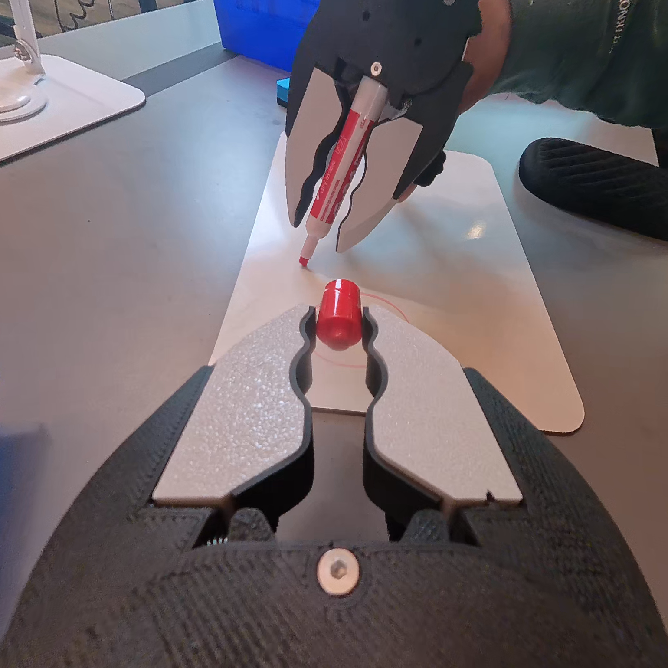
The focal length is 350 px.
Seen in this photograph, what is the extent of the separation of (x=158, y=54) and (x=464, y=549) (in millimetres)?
613

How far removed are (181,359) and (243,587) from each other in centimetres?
17.7

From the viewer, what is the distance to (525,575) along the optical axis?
53mm

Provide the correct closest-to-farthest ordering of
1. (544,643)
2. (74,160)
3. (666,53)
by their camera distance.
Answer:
(544,643)
(666,53)
(74,160)

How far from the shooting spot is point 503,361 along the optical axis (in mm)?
230

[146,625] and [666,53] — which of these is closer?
[146,625]

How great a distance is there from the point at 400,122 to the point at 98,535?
216 mm

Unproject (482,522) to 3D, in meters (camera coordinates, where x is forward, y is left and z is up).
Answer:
(0.060, -0.026, -0.032)

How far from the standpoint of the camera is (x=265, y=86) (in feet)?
1.430

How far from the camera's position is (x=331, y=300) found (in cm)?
13.6

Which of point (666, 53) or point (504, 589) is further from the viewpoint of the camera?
point (666, 53)

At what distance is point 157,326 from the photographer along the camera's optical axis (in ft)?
0.712

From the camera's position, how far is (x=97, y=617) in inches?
1.81

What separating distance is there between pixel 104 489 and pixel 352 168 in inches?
8.07

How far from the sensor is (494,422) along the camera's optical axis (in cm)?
7.8

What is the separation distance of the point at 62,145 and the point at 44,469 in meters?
0.293

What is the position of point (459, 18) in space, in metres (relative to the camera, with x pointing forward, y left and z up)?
(0.164, -0.060, 0.150)

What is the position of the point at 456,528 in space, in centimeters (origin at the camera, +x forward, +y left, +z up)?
(6.3, -2.2, -3.5)

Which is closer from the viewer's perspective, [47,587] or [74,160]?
[47,587]

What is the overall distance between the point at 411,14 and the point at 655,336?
277 mm

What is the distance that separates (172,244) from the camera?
260 millimetres

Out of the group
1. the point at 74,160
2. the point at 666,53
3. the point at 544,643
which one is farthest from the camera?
the point at 74,160

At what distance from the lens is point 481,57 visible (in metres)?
0.205
